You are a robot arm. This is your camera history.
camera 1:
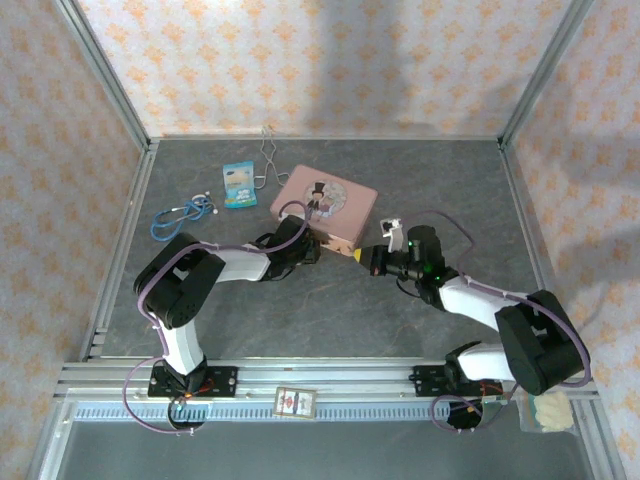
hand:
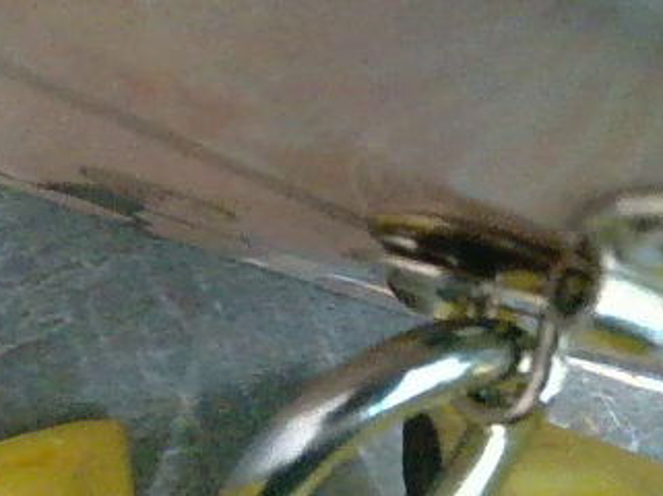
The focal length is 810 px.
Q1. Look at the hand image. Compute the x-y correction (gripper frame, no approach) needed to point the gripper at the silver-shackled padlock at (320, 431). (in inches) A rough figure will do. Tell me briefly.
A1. Approximately 0 in right and 1 in up.

